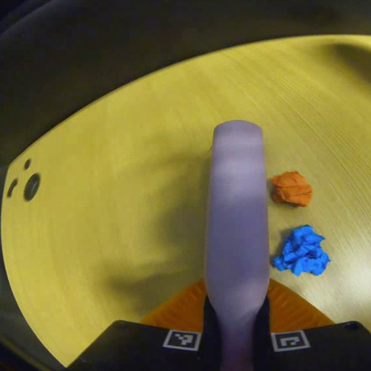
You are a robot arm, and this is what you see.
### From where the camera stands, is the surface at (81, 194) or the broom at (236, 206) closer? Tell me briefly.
the broom at (236, 206)

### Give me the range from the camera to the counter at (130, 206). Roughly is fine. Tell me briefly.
Estimated at 22 cm.

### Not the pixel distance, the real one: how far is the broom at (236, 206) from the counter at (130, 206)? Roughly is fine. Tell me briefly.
~14 cm

